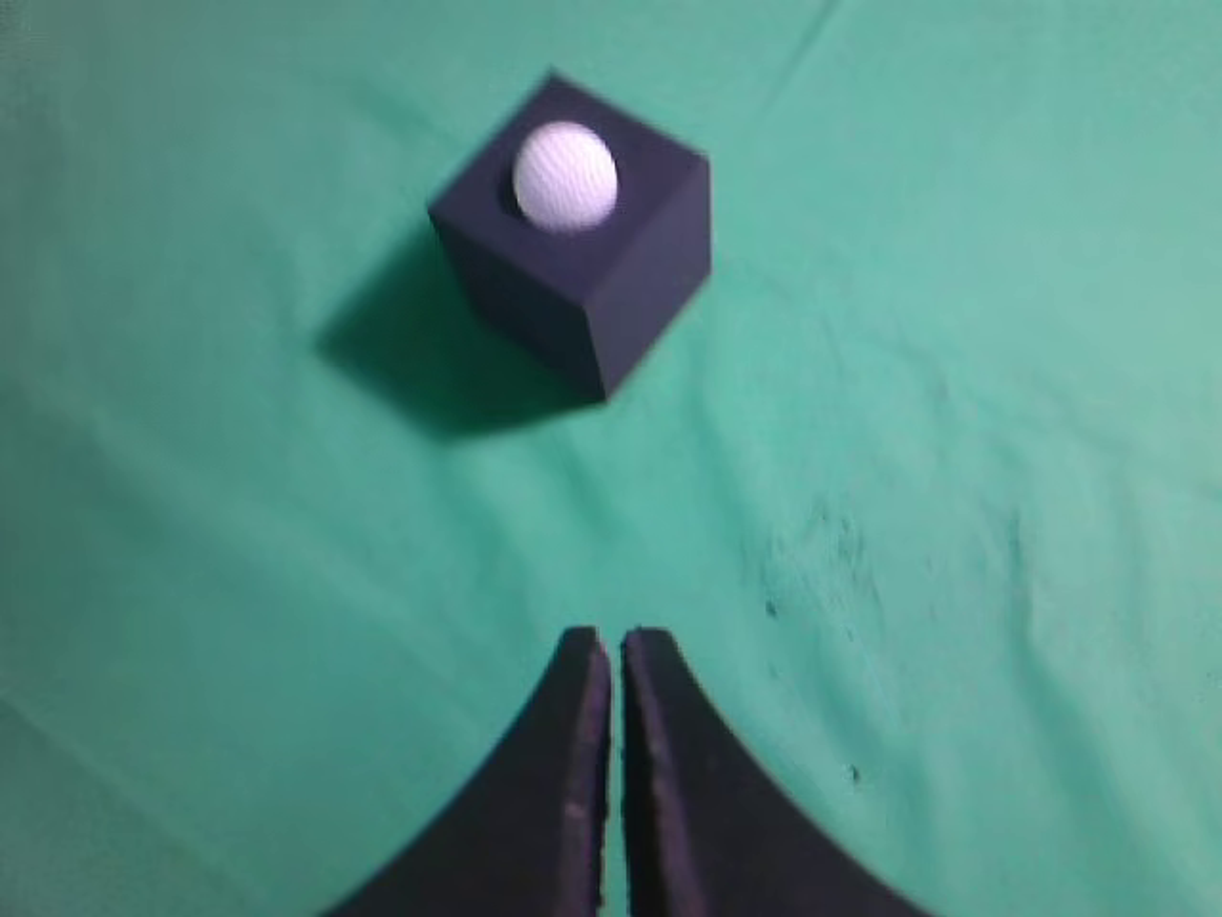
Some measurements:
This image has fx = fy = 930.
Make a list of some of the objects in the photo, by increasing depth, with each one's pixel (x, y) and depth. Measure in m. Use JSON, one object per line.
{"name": "black box", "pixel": [590, 306], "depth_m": 0.346}
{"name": "white ball", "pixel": [566, 178], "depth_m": 0.351}

